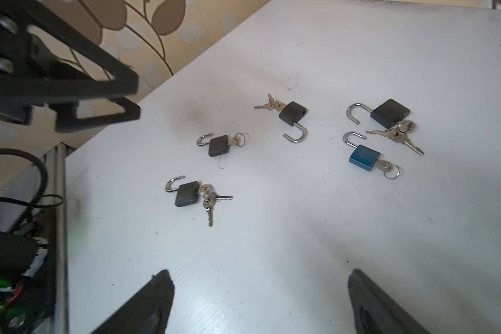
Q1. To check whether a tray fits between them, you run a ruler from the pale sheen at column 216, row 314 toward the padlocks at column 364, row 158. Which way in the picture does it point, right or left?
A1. right

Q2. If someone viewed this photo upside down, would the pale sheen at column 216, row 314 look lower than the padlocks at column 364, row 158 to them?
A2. no

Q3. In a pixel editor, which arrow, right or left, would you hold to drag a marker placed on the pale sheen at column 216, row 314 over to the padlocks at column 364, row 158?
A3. right

